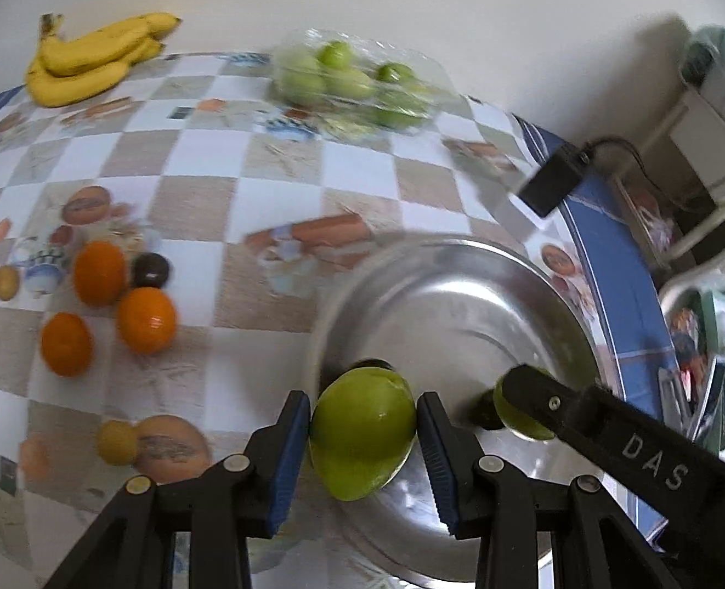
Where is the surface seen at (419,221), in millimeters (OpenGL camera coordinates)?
(47, 61, -272)

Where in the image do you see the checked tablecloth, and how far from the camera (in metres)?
(189, 156), 0.240 metres

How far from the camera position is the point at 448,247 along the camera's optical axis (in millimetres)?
226

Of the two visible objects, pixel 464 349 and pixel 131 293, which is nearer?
pixel 131 293

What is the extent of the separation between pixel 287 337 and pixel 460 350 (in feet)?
0.386

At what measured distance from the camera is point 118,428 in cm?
13.1

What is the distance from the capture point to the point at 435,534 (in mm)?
164

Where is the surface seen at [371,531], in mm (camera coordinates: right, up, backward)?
(5, -117, -137)

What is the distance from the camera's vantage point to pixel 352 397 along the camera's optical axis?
111mm

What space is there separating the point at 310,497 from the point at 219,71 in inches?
17.08

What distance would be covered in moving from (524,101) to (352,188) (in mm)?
377

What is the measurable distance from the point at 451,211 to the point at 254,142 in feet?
0.607

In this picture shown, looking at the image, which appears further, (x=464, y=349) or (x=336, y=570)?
(x=464, y=349)

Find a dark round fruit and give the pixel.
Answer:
[152,269]

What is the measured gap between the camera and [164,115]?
0.256 m

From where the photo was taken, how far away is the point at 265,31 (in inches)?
12.89

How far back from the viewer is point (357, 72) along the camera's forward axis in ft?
1.009

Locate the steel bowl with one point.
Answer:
(463, 276)

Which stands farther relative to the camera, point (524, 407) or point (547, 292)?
point (547, 292)

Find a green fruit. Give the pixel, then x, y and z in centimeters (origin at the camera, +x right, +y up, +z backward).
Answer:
(363,435), at (0.0, -4.7, -10.5)

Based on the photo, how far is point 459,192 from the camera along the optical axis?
30.7 centimetres
